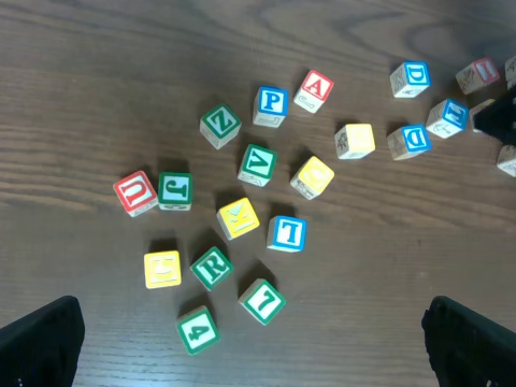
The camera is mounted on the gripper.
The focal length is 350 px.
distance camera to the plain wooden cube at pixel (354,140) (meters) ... 0.371
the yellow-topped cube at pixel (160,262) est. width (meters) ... 0.030
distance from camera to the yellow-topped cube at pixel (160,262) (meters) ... 0.309
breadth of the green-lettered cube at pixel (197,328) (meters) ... 0.029
